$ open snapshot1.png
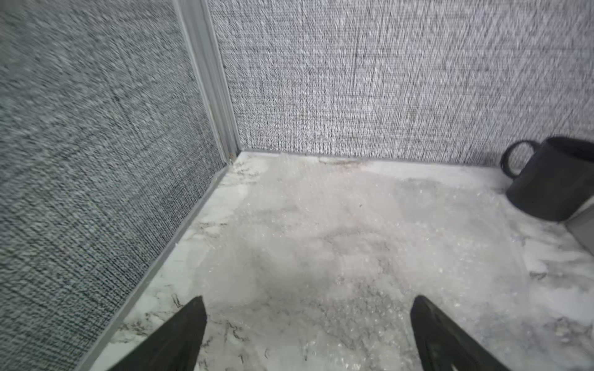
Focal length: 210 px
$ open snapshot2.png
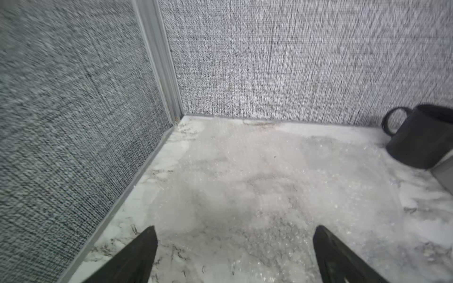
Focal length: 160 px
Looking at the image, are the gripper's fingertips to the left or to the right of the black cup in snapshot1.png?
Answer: left
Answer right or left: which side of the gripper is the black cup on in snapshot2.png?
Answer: right
